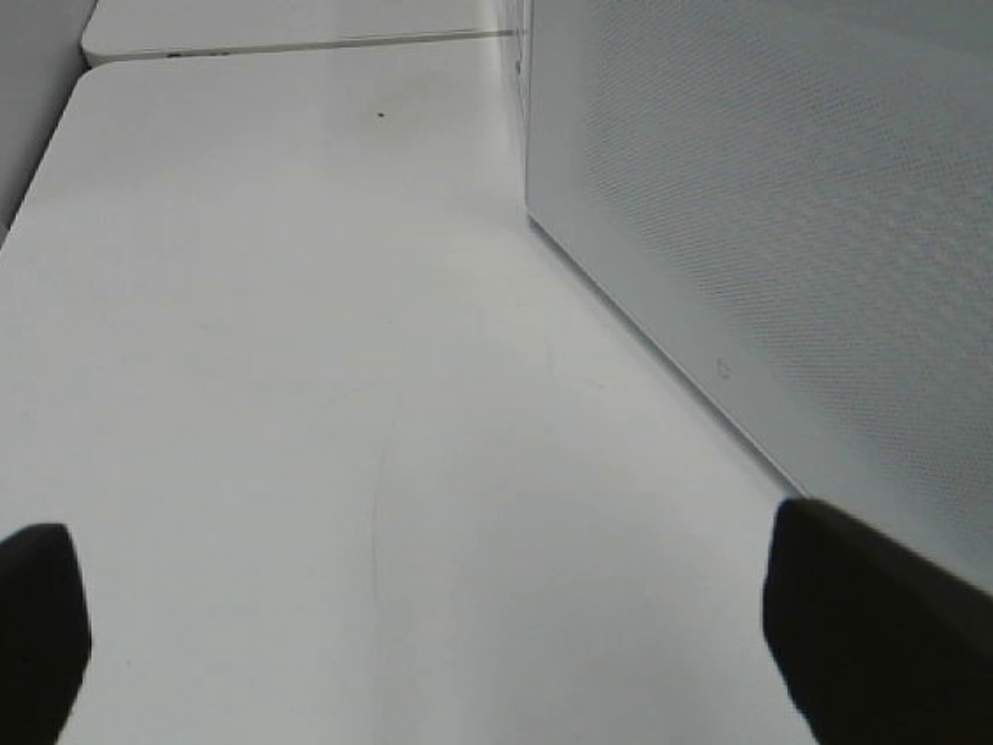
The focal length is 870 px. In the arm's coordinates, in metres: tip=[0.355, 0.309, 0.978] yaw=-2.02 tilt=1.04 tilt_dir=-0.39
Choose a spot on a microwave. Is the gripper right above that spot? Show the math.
Microwave: at (784, 227)
Where the gripper would land: below the image
Gap right in the image ≈ 0.131 m
Gap up in the image ≈ 0.211 m
Image right, in the arm's axes = (cos(yaw), sin(yaw)) = (cos(-2.02), sin(-2.02)) = (-0.434, -0.901)
Image up, in the arm's axes = (-sin(yaw), cos(yaw)) = (0.901, -0.434)
Move = gap right × image right + gap up × image up = 0.131 × (-0.434, -0.901) + 0.211 × (0.901, -0.434) = (0.133, -0.210) m
Goal = tip + move = (0.355, 0.309) + (0.133, -0.210) = (0.488, 0.099) m
Distance to move = √(0.133² + (-0.210)²) = 0.249 m
Lined up (within 0.02 m)? 0.249 ≥ 0.02, so no
